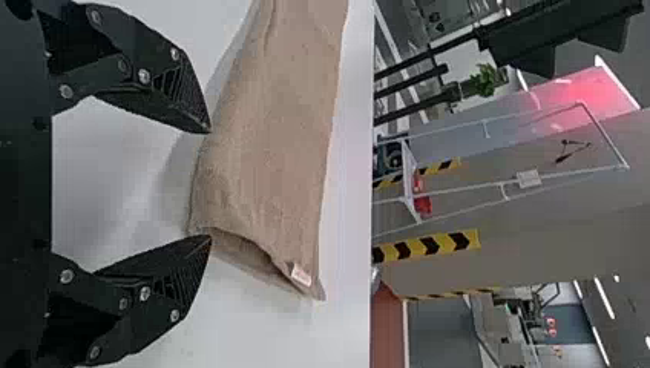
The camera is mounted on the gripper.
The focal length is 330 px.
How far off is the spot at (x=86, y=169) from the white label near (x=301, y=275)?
about 199 millimetres
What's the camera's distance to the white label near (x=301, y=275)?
about 320 millimetres
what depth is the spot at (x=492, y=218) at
about 2057 millimetres
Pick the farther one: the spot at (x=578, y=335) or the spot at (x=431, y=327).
the spot at (x=578, y=335)
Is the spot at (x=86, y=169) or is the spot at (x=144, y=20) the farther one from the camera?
the spot at (x=144, y=20)
